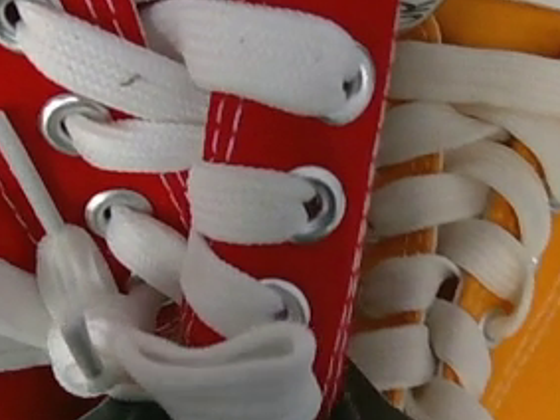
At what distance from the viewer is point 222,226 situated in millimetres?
97

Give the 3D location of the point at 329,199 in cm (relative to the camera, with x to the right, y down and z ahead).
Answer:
(0.6, -0.1, 9.8)

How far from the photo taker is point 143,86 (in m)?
0.092

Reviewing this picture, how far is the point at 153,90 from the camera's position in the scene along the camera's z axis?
9.3 cm

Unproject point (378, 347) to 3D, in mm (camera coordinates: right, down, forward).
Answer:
(19, 27, 153)

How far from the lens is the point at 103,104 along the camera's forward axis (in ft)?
0.307

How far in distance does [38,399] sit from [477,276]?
0.090 meters

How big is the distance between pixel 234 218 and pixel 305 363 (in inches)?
0.81

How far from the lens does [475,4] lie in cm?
16.7

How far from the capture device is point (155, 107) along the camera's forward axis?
3.70 inches

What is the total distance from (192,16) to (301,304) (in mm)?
39

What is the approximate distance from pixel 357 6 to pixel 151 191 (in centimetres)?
3.5

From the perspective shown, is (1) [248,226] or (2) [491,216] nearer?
(1) [248,226]

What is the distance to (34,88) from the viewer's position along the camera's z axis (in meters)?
0.094

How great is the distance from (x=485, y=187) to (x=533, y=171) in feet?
0.034

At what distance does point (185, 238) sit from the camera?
0.104m

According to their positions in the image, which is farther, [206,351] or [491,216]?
[491,216]

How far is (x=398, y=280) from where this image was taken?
0.158m

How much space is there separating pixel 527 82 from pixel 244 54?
88 millimetres

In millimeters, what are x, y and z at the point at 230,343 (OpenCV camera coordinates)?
(-6, 17, 98)
